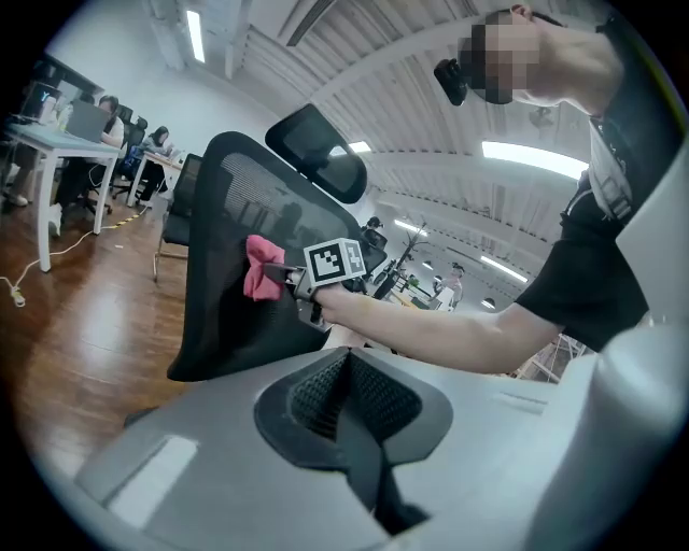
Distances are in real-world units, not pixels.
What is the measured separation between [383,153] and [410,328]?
12.101ft

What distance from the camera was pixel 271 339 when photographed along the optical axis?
1.252ft

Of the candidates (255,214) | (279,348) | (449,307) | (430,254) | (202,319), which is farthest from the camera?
(430,254)

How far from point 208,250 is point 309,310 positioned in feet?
0.71

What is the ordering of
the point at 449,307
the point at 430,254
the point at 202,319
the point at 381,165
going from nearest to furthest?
the point at 202,319
the point at 449,307
the point at 381,165
the point at 430,254

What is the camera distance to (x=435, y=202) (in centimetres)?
344.4

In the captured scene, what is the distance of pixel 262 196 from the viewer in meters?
0.30

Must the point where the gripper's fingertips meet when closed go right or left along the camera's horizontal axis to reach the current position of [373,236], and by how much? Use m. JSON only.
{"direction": "right", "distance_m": 0.298}

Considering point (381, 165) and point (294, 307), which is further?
point (381, 165)

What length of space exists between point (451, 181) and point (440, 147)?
77.0cm

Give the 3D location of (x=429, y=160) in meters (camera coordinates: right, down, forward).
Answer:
(1.312, -1.779, 2.145)

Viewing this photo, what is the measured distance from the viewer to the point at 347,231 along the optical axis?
21.27 inches

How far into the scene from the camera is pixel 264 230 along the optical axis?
32.1 centimetres

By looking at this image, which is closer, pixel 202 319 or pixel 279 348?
pixel 202 319

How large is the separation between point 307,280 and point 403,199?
15.159ft

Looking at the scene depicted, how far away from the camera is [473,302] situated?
4386mm

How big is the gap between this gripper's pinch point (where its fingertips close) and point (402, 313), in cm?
15.7

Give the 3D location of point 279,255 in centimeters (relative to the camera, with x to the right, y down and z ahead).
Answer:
(-14.5, -3.5, 33.3)

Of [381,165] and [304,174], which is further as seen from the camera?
[381,165]

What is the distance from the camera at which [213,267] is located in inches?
9.85

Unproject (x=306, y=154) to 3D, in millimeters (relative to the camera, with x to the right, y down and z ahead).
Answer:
(-107, -310, 368)

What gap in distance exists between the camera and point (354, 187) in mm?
502

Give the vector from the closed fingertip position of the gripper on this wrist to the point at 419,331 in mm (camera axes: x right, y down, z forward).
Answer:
(102, 38, 116)

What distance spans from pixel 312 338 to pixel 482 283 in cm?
571.8

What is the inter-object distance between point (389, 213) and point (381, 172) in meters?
1.39

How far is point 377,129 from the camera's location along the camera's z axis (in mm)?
2277

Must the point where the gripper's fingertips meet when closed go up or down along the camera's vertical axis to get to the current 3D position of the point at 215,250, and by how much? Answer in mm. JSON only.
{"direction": "up", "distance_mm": 93}
